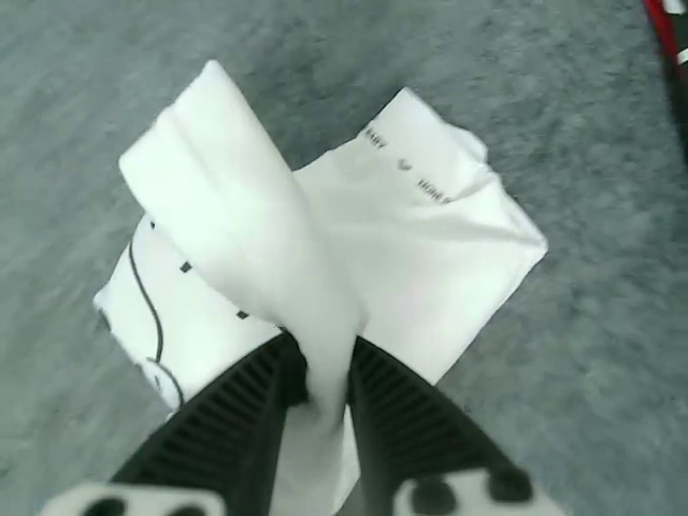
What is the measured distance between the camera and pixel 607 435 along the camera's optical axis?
0.713 feet

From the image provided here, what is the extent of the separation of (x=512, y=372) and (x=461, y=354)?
0.024 meters

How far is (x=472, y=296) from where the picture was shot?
0.213 meters

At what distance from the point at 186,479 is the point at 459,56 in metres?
0.224

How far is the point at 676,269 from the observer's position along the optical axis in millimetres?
224

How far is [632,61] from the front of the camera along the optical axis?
234 mm

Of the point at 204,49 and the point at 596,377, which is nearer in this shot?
the point at 596,377

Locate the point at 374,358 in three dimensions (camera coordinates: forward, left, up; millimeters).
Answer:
(122, -8, -25)

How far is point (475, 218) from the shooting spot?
216 millimetres

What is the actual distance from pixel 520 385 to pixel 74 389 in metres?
0.207

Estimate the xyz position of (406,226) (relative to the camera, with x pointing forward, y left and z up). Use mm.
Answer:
(217, -29, 15)

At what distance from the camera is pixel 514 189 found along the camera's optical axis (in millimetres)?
230

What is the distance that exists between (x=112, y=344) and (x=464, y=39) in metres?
0.225

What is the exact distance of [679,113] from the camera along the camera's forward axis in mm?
230

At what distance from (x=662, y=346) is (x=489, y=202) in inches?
4.05

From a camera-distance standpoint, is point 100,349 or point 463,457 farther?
point 100,349

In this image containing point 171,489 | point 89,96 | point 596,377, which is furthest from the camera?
point 89,96

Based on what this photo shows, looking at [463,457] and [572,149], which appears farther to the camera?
[572,149]

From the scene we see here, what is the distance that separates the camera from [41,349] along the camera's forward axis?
0.232 meters

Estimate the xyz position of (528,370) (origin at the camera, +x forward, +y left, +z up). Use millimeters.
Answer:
(222, -85, -51)

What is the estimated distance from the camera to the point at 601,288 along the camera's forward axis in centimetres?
22.4

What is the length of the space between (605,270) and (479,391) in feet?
0.265

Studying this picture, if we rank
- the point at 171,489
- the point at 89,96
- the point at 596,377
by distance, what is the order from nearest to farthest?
the point at 171,489, the point at 596,377, the point at 89,96
